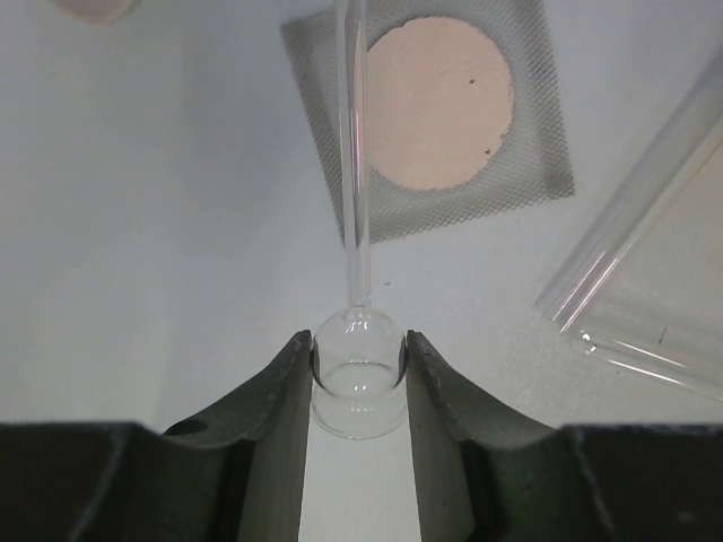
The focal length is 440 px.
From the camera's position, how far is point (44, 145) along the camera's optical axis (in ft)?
0.904

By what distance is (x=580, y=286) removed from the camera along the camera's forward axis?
0.241 meters

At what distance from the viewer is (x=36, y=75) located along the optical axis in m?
0.266

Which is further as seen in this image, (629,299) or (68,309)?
(68,309)

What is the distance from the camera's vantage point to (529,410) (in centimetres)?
26.2

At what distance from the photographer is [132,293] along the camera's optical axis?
0.289 m

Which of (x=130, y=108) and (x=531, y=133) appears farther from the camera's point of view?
(x=130, y=108)

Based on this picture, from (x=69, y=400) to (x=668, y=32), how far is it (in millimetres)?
430

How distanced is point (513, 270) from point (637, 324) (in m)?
0.074

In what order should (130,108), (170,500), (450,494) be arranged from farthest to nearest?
(130,108) → (450,494) → (170,500)

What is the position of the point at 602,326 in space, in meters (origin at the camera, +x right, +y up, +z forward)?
(0.132, -0.029, 0.244)

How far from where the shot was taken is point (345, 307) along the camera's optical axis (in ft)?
0.858

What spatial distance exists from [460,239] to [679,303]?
0.121 meters

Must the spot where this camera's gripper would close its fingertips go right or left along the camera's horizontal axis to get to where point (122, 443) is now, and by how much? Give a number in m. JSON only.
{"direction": "left", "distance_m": 0.018}

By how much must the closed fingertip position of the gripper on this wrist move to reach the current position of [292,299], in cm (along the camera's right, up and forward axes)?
(-4.3, 0.2, 12.2)

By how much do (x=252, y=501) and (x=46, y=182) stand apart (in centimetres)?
30.5

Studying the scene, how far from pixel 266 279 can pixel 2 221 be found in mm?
188

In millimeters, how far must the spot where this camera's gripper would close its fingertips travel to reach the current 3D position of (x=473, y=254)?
119

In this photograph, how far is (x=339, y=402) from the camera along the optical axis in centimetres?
15.0

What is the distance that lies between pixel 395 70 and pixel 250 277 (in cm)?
14.6

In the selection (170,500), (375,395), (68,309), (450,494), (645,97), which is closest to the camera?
(170,500)

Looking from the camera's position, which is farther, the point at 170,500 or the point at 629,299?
the point at 629,299

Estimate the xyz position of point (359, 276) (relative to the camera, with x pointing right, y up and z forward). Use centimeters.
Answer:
(-0.3, -0.1, 26.0)

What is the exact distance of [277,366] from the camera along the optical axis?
11.2cm

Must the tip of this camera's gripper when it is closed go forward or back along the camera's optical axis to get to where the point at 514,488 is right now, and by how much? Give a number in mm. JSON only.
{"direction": "back", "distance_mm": 98}

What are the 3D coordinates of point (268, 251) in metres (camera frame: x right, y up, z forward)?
(-0.059, 0.014, 0.267)

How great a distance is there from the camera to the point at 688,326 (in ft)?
0.777
